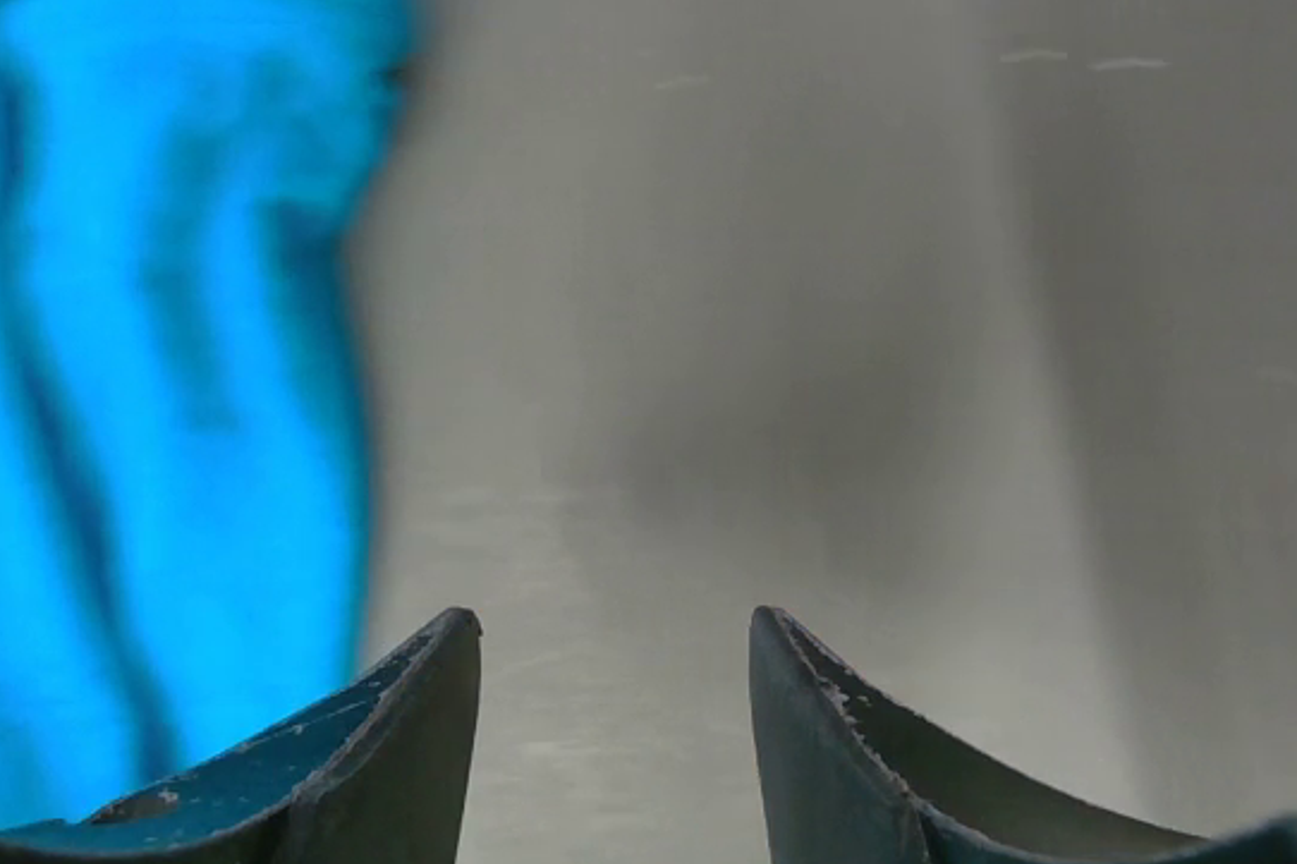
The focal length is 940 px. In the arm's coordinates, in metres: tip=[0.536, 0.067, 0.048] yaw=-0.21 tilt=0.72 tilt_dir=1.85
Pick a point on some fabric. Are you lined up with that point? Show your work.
Fabric: pixel (135, 116)
Going straight down, the gripper lands at: (662, 584)
Error right in the image: about -0.077 m
Error up in the image: about 0.078 m
Image right, in the arm's axes = (cos(yaw), sin(yaw)) = (cos(-0.21), sin(-0.21)) = (0.978, -0.208)
Image up, in the arm's axes = (-sin(yaw), cos(yaw)) = (0.208, 0.978)
Move = error right * image right + error up * image up = -0.077 * (0.978, -0.208) + 0.078 * (0.208, 0.978) = (-0.059, 0.092) m
Target = tip + move = (0.536, 0.067) + (-0.059, 0.092) = (0.477, 0.159) m
Length of the move = sqrt((-0.059)^2 + 0.092^2) = 0.109 m
Lined up (within 0.02 m)? 0.109 >= 0.02, so no
